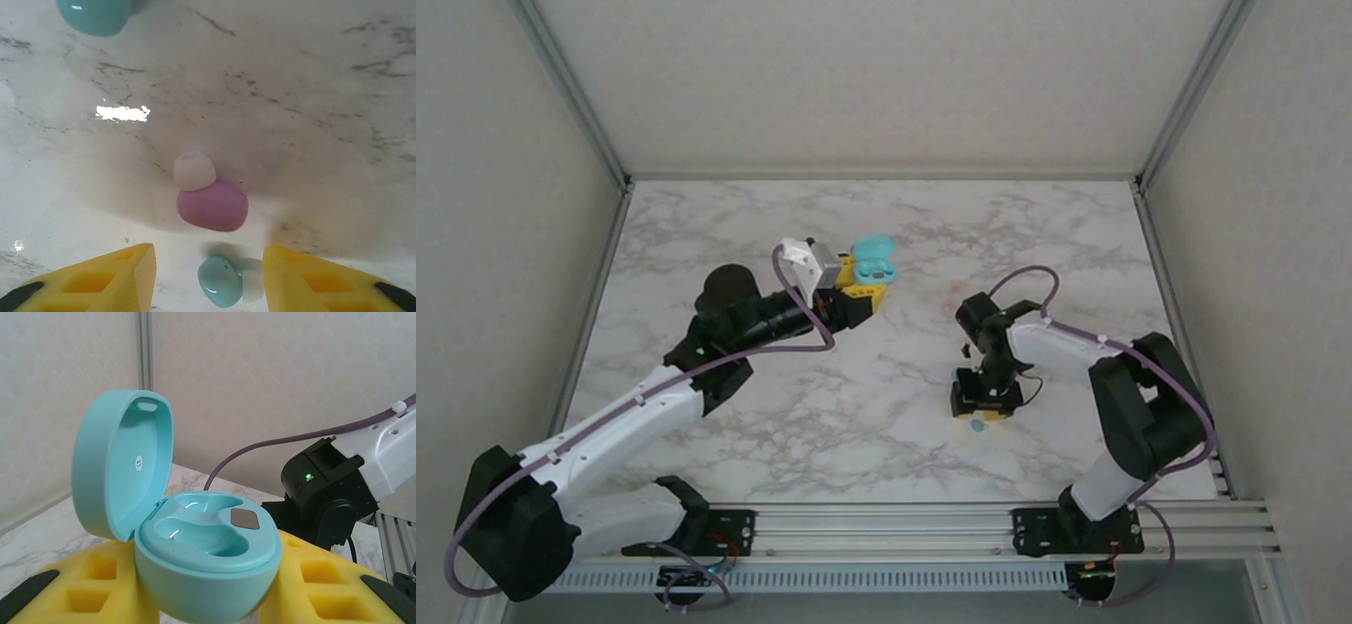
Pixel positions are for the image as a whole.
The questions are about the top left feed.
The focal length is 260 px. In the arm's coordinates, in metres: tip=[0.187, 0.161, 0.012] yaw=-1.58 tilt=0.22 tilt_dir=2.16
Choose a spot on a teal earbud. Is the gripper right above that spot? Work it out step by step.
Teal earbud: at (221, 280)
Going straight down, the gripper lands at: (212, 239)
Gap right in the picture ≈ 0.005 m
Gap up in the picture ≈ -0.012 m
Picture right, in the arm's axes = (cos(yaw), sin(yaw)) = (cos(-1.58), sin(-1.58)) = (-0.009, -1.000)
Picture up, in the arm's axes = (-sin(yaw), cos(yaw)) = (1.000, -0.009)
Move = gap right × picture right + gap up × picture up = 0.005 × (-0.009, -1.000) + (-0.012) × (1.000, -0.009) = (-0.012, -0.005) m
New position = tip + move = (0.187, 0.161) + (-0.012, -0.005) = (0.175, 0.156) m
Distance to move = √((-0.012)² + (-0.005)²) = 0.013 m
Lined up (within 0.02 m)? 0.013 < 0.02, so yes
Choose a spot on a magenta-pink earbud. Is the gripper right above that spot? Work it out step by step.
Magenta-pink earbud: at (213, 202)
Going straight down, the gripper lands at: (212, 239)
Gap right in the picture ≈ 0.003 m
Gap up in the picture ≈ 0.031 m
Picture right, in the arm's axes = (cos(yaw), sin(yaw)) = (cos(-1.58), sin(-1.58)) = (-0.009, -1.000)
Picture up, in the arm's axes = (-sin(yaw), cos(yaw)) = (1.000, -0.009)
Move = gap right × picture right + gap up × picture up = 0.003 × (-0.009, -1.000) + 0.031 × (1.000, -0.009) = (0.031, -0.003) m
New position = tip + move = (0.187, 0.161) + (0.031, -0.003) = (0.218, 0.158) m
Distance to move = √(0.031² + (-0.003)²) = 0.031 m
Lined up (within 0.02 m)? 0.031 ≥ 0.02, so no
